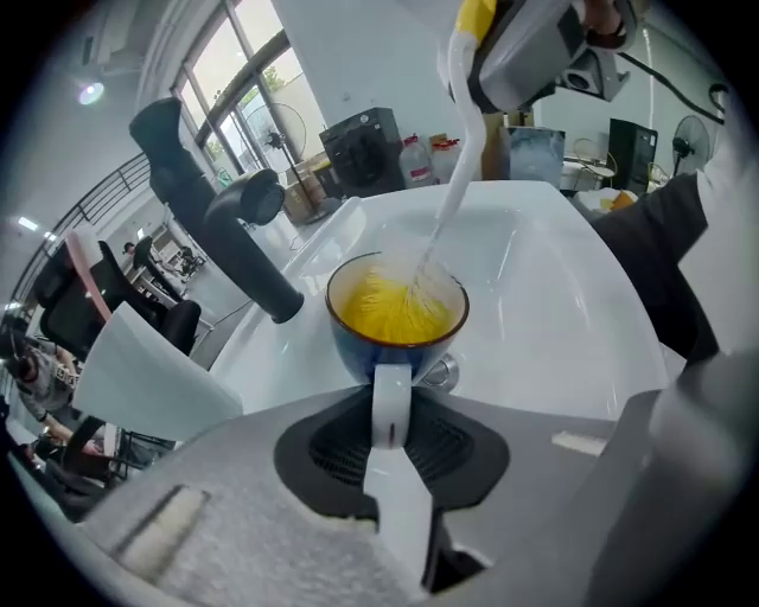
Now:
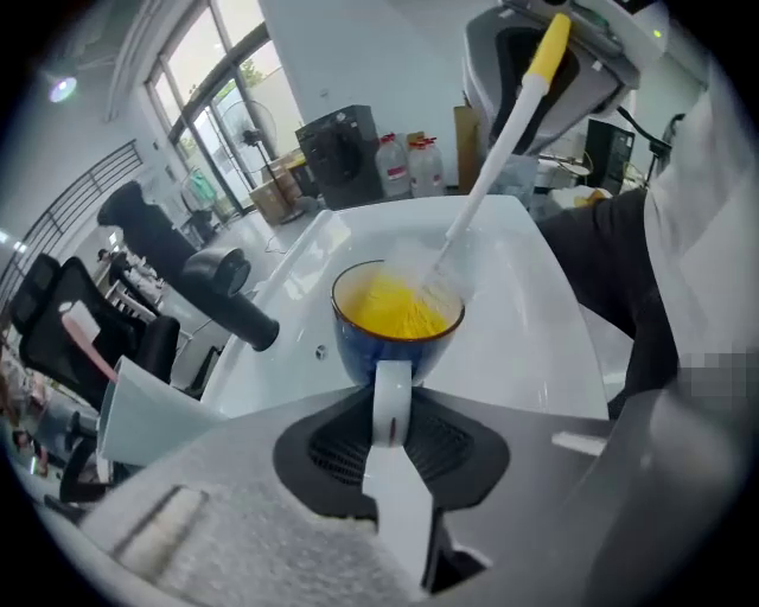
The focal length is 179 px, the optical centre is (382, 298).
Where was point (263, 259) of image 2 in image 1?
[287, 257]
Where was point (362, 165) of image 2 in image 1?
[386, 167]
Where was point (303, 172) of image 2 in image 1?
[327, 174]
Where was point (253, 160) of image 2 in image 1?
[278, 162]
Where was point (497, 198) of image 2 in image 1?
[527, 183]
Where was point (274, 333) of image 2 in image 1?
[297, 305]
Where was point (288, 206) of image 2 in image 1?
[313, 208]
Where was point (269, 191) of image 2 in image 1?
[295, 192]
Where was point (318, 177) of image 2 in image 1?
[342, 179]
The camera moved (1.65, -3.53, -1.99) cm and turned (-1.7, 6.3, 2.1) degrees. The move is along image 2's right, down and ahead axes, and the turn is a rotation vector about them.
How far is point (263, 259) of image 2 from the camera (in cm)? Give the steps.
Same point in image 1: (287, 257)
Lens distortion: too large to triangulate
Depth ≈ 149.0 cm
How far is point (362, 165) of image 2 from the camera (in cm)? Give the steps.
Same point in image 1: (386, 167)
Lens distortion: too large to triangulate
Depth ≈ 137.0 cm
